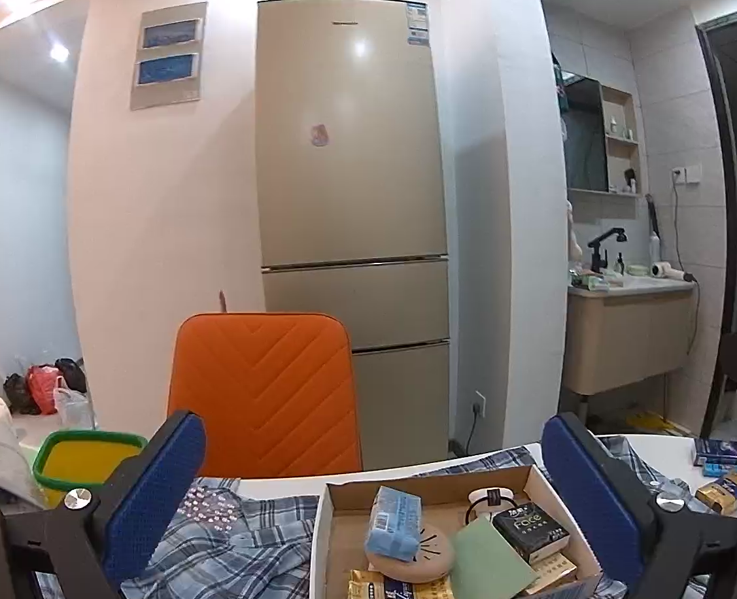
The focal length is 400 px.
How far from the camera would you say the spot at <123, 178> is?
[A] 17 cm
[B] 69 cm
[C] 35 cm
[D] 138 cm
D
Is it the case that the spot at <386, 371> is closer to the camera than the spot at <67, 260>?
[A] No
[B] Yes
B
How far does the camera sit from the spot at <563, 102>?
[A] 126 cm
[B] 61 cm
A
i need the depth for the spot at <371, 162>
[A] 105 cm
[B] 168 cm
A
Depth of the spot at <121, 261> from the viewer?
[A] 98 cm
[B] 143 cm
B
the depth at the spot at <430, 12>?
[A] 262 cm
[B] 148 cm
B
